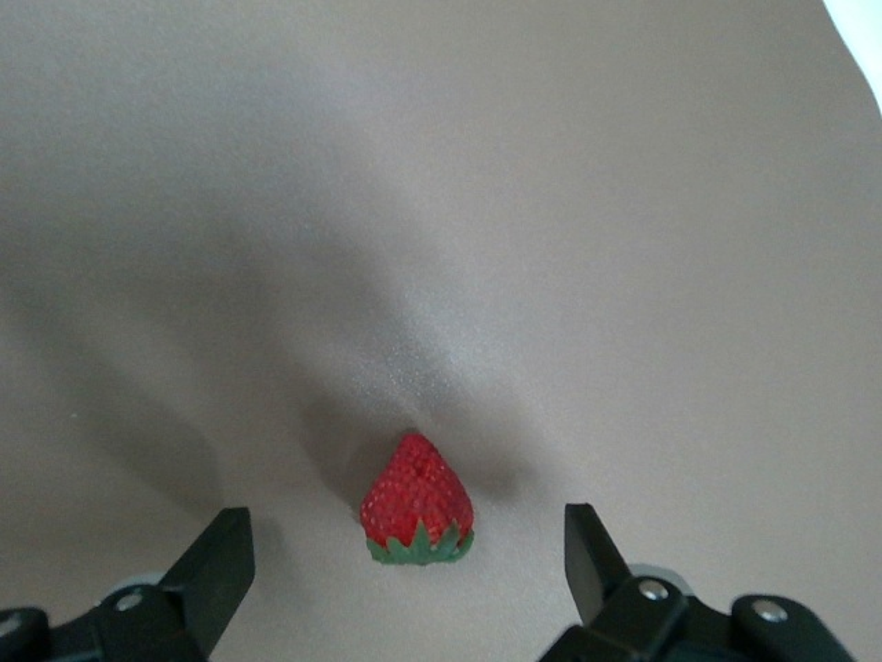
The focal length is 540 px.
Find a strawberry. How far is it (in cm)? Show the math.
Pixel: (418, 516)
Opposite edges: (405, 434), (423, 564)
Span in pixels = sqrt((423 - 405)**2 + (564 - 434)**2) = 131 px
Physical span ~ 3.6 cm
Distance from the camera = focal length * physical span / span in pixels = 540 * 3.6 / 131 = 14.8 cm
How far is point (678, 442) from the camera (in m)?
0.18
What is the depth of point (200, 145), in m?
0.14
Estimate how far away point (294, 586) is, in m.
0.15
